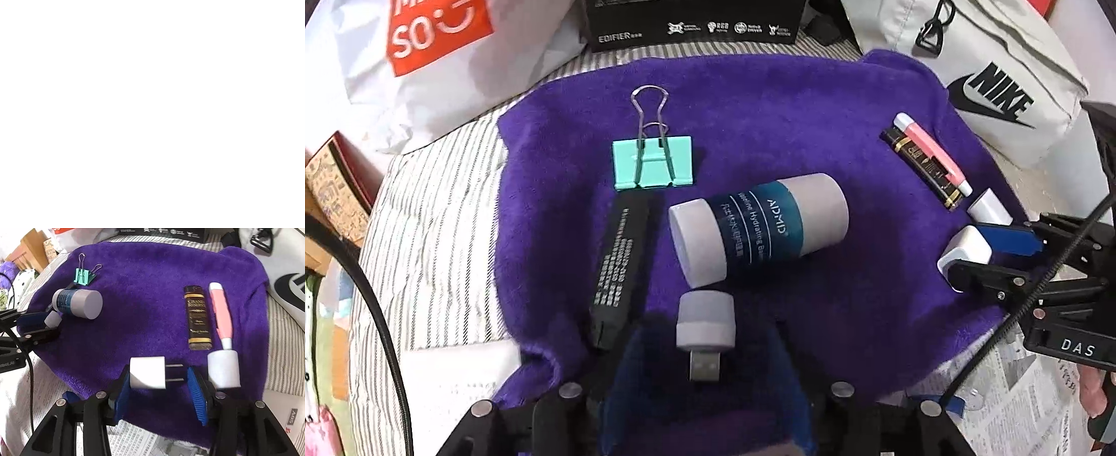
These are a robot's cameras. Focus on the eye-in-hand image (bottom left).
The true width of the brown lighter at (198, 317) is 0.022 meters.
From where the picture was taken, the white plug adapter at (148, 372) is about 0.105 meters away.
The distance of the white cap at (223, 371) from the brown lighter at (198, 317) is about 0.065 meters.
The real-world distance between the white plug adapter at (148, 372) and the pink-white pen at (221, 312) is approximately 0.099 meters.
